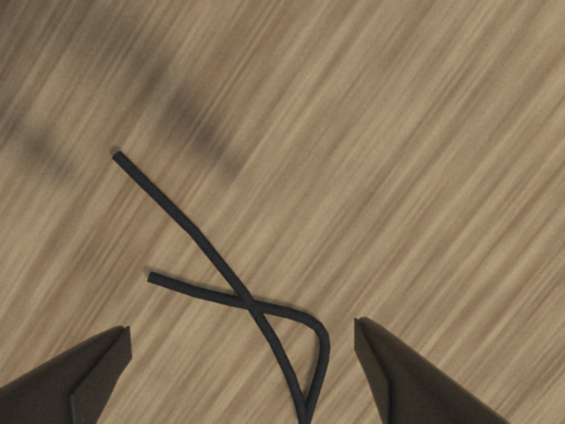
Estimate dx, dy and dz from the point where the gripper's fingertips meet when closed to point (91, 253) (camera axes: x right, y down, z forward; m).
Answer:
(-0.083, -0.019, 0.071)

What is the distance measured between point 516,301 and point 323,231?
104 mm

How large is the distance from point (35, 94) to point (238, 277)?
12.9 centimetres

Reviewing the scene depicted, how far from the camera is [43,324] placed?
0.20 meters

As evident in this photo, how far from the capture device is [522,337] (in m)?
0.20

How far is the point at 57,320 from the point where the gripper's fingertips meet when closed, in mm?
128

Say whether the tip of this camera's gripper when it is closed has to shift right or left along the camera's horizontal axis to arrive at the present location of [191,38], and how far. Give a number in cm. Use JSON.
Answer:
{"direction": "left", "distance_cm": 3.0}

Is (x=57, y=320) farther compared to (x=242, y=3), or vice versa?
(x=57, y=320)

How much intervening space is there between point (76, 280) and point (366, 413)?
0.540 ft

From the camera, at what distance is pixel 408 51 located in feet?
0.59

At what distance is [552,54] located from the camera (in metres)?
0.18

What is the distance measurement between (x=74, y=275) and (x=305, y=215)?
4.70 inches

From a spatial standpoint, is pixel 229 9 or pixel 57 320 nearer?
pixel 229 9

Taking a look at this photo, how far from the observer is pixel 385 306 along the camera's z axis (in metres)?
0.20

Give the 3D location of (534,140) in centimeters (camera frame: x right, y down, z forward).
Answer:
(12.0, -3.4, 18.6)

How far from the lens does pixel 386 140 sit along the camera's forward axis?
7.33 inches

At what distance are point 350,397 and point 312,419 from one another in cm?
2.2

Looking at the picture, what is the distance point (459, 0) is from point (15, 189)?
0.23 meters

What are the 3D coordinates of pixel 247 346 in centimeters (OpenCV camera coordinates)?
(-1.8, 6.9, 20.0)

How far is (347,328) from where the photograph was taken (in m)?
0.20

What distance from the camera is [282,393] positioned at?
0.20 metres

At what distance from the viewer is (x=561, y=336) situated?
199mm

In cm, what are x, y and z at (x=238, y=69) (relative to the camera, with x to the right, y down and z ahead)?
(-2.0, -6.6, 18.2)
